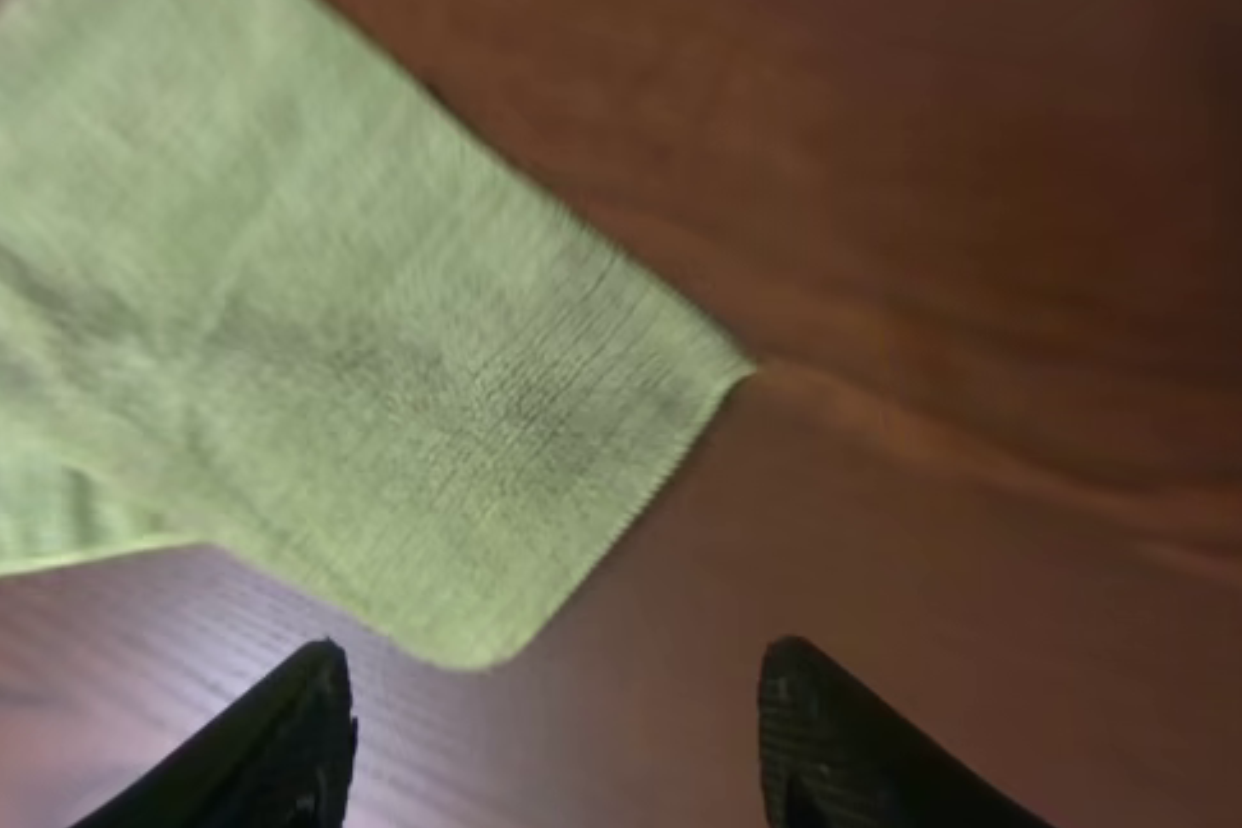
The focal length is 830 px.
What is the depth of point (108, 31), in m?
0.305
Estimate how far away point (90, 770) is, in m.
0.293
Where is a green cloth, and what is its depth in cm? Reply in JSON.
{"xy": [221, 315], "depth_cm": 28.7}
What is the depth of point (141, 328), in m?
0.290
